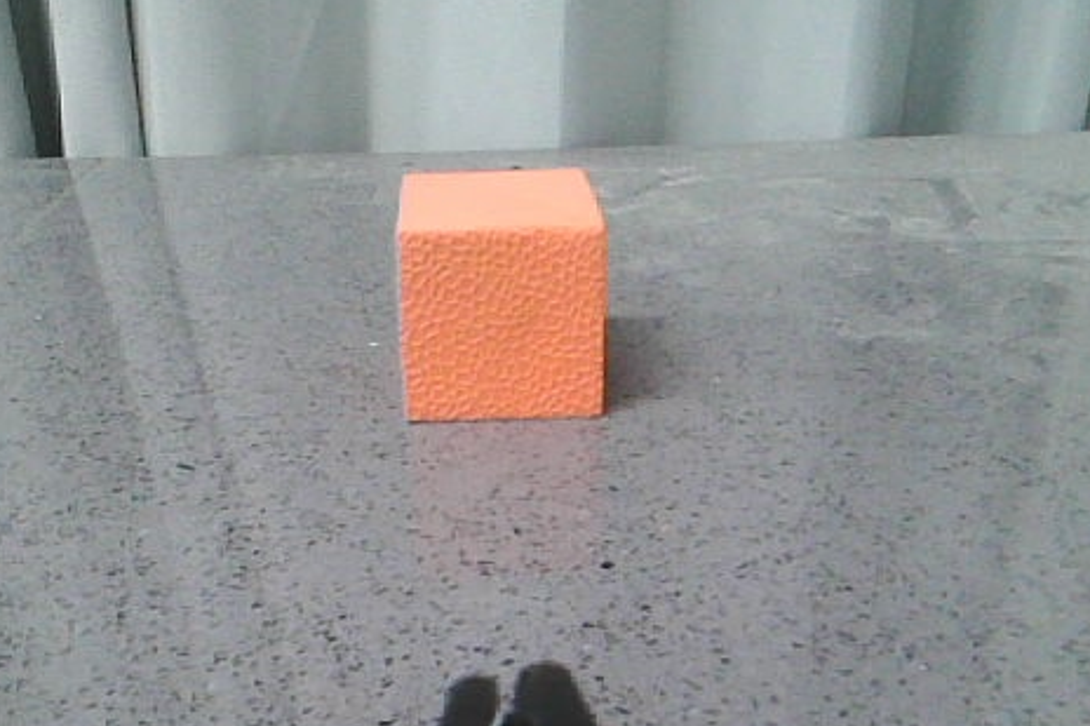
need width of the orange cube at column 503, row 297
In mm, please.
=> 59 millimeters.
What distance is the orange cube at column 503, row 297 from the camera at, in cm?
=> 33.0 centimeters.
